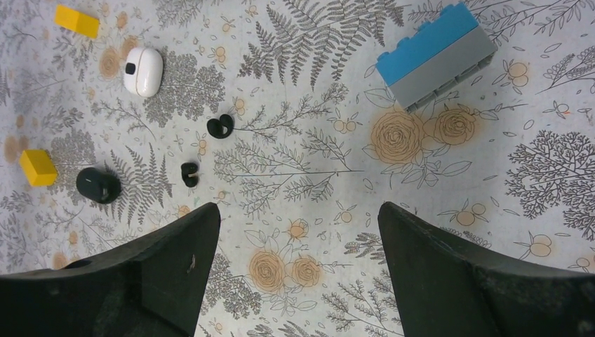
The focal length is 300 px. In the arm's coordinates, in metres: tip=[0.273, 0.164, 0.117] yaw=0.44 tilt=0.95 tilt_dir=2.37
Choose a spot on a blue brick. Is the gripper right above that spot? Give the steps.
Blue brick: pixel (418, 48)
Spot straight below the gripper: (360, 192)
Offset right in the image ≈ 0.049 m
Offset up in the image ≈ 0.099 m
Image right, in the arm's axes = (cos(yaw), sin(yaw)) = (cos(0.44), sin(0.44)) = (0.905, 0.426)
Image up, in the arm's axes = (-sin(yaw), cos(yaw)) = (-0.426, 0.905)
Move = offset right × image right + offset up × image up = 0.049 × (0.905, 0.426) + 0.099 × (-0.426, 0.905) = (0.002, 0.110) m
Target = tip + move = (0.273, 0.164) + (0.002, 0.110) = (0.275, 0.274) m
Distance to move = √(0.002² + 0.110²) = 0.110 m
Lined up (within 0.02 m)? 0.110 ≥ 0.02, so no
